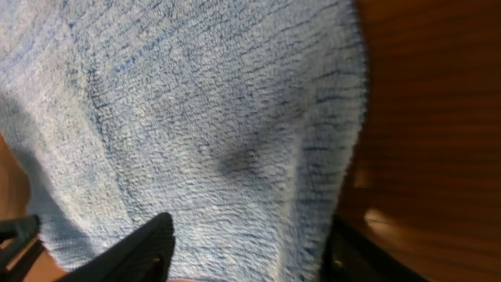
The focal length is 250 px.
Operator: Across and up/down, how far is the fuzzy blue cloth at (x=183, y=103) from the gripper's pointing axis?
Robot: The gripper should go 2.9 centimetres left and 3.9 centimetres up.
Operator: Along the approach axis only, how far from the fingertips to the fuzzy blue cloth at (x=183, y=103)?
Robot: The fuzzy blue cloth at (x=183, y=103): 4.0 centimetres.
